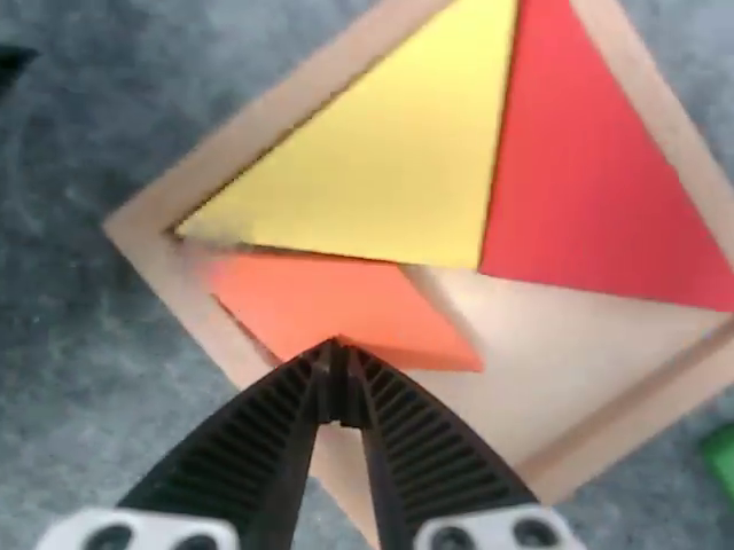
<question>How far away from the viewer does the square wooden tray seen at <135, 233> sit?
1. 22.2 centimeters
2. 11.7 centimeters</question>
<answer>2. 11.7 centimeters</answer>
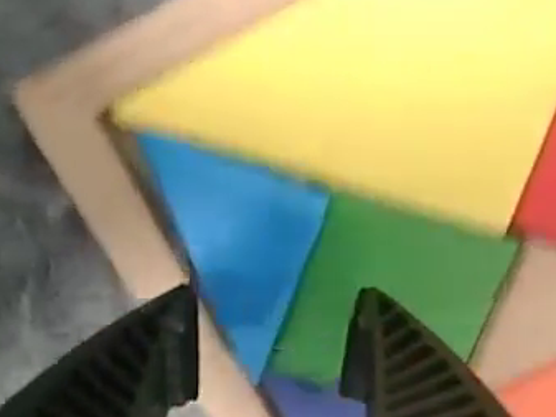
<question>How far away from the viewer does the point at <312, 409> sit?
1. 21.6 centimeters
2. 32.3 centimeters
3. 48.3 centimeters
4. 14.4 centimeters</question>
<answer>4. 14.4 centimeters</answer>
